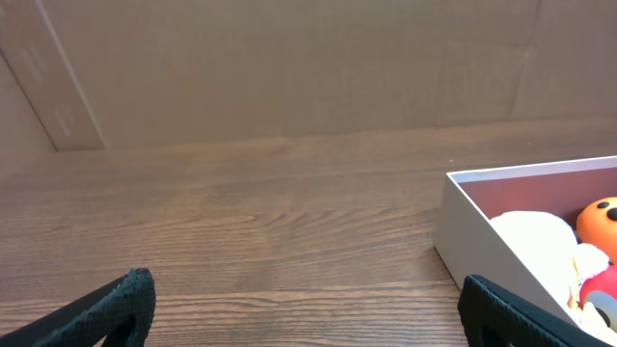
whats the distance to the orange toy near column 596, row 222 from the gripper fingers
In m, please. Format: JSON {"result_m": 0.319}
